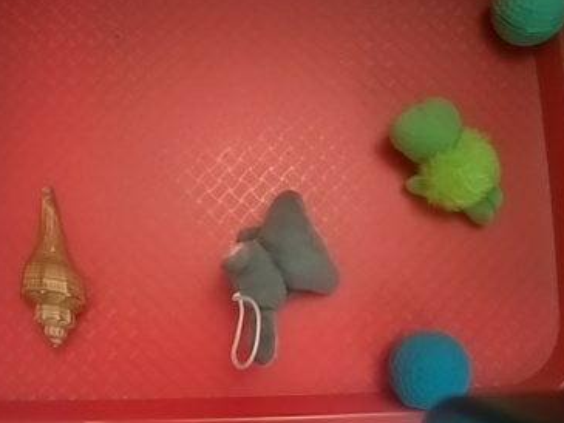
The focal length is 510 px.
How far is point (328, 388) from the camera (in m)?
0.282
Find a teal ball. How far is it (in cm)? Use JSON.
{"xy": [529, 6], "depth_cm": 27.9}
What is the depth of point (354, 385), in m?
0.283
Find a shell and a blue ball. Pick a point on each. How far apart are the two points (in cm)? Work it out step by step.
Shell: pixel (51, 272), depth ≈ 26.9 cm
Blue ball: pixel (428, 369), depth ≈ 26.1 cm
Difference across the image ≈ 20.3 cm
Depth difference = 26.9 − 26.1 = 0.8 cm
Straight-line distance = √(difference across the image² + depth difference²) = √(20.3² + 0.8²) = 20.3 cm
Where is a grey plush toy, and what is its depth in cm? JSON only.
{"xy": [282, 266], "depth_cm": 26.1}
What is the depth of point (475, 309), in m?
0.288
